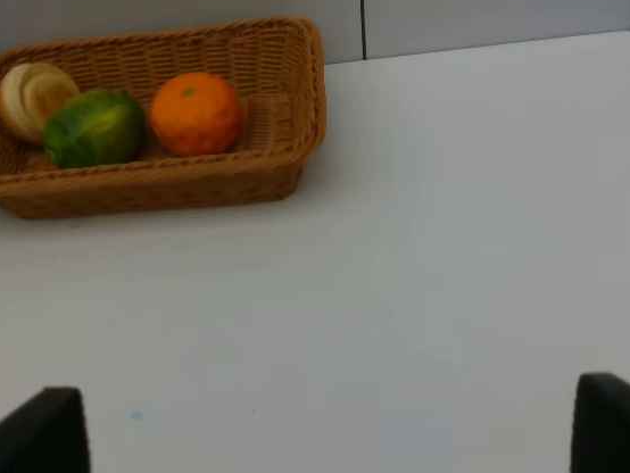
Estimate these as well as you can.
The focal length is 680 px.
Prompt: Pixel (x=439, y=297) is less than 25 cm from camera, true?
Response: nope

Prompt: Estimate depth: pixel (x=176, y=383). I need it in centimetres.
Response: 43.3 cm

Prompt: What's the z-distance of pixel (x=67, y=315) from the camera, in centimetres?
Response: 48.1 cm

Prompt: Is pixel (x=125, y=115) nearer to the camera than pixel (x=387, y=341), or the other way round?
Response: pixel (x=387, y=341)

